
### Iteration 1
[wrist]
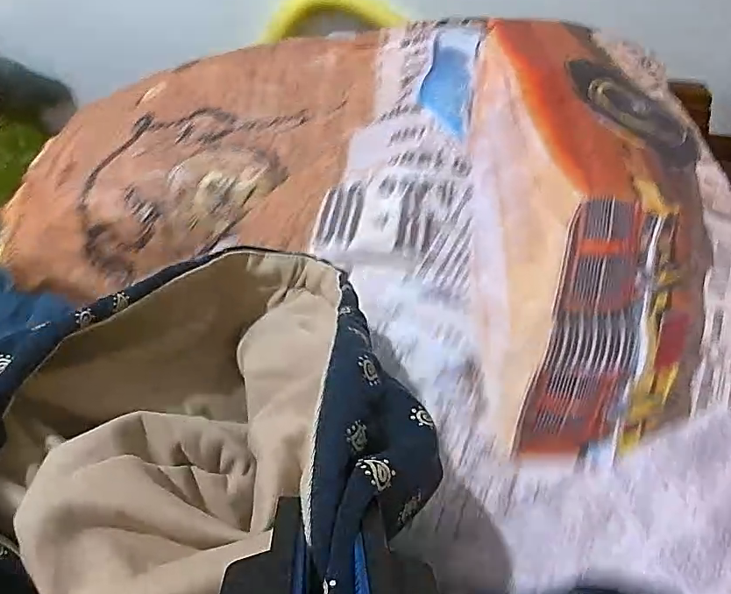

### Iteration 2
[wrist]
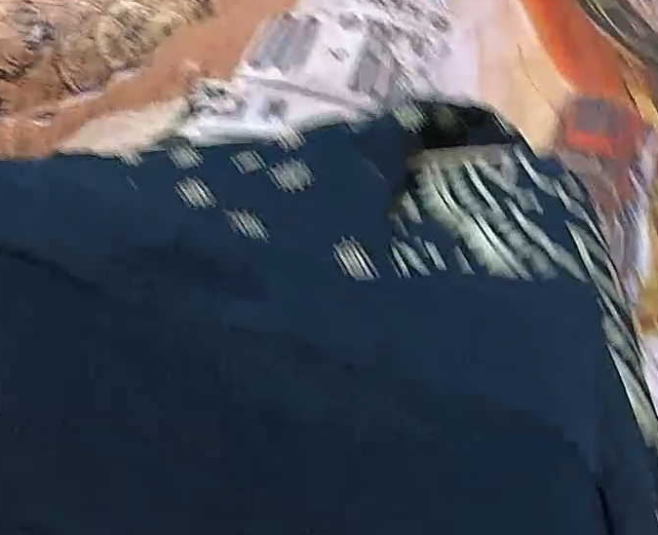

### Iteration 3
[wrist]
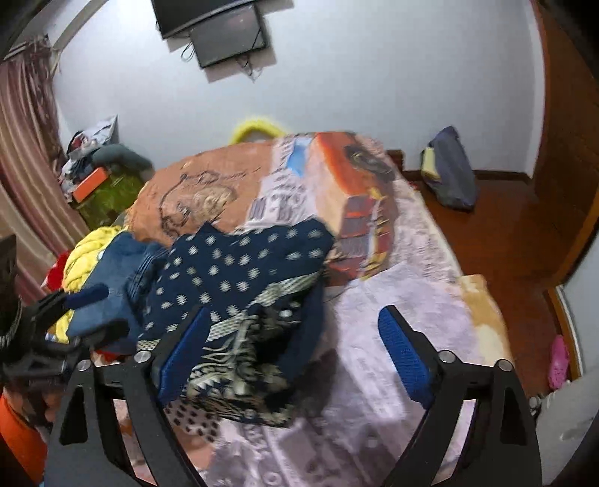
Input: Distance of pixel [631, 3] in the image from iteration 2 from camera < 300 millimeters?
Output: nope
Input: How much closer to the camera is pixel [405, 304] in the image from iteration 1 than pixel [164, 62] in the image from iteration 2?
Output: 59 millimeters
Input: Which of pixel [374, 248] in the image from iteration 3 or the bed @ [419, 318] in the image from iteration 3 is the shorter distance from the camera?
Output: the bed @ [419, 318] in the image from iteration 3
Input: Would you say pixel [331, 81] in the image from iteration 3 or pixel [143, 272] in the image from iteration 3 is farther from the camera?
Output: pixel [331, 81] in the image from iteration 3
